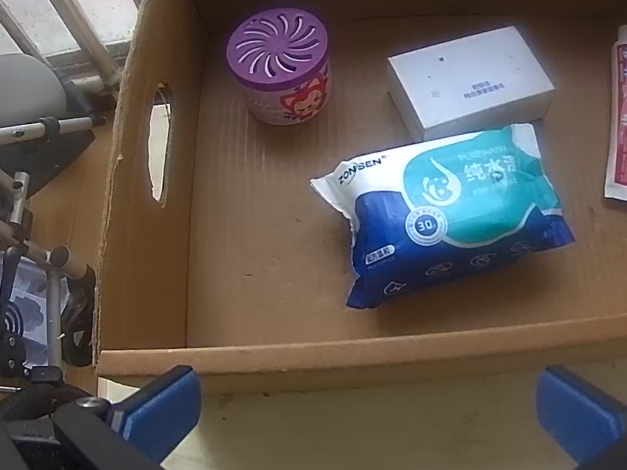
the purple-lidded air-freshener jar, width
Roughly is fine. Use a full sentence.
The purple-lidded air-freshener jar is approximately 2 inches in width.
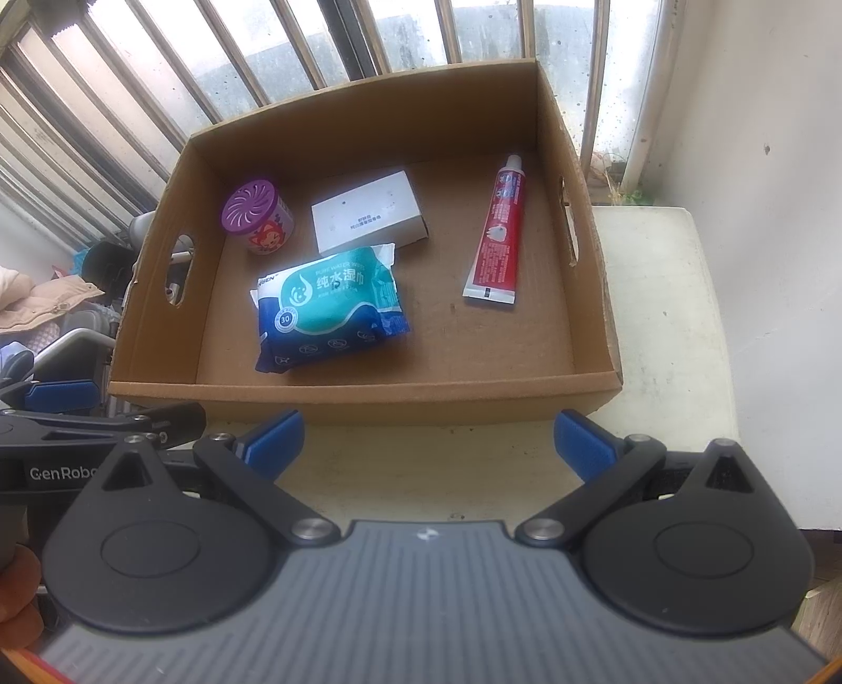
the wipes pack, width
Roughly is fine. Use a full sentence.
The wipes pack is approximately 3 inches in width.
